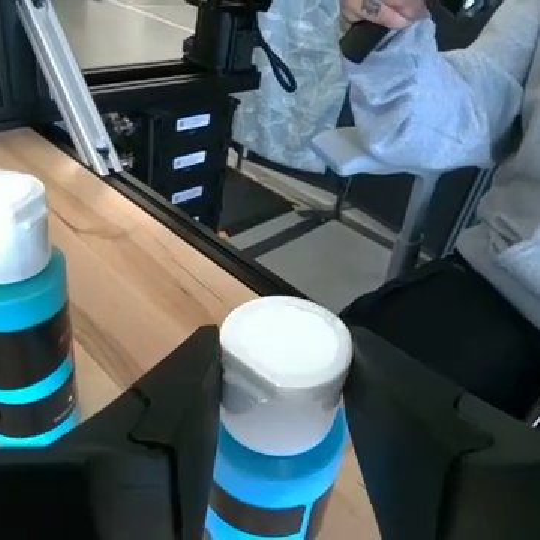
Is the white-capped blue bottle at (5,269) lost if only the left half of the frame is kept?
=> No
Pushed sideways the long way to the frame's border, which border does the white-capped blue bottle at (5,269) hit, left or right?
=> Right
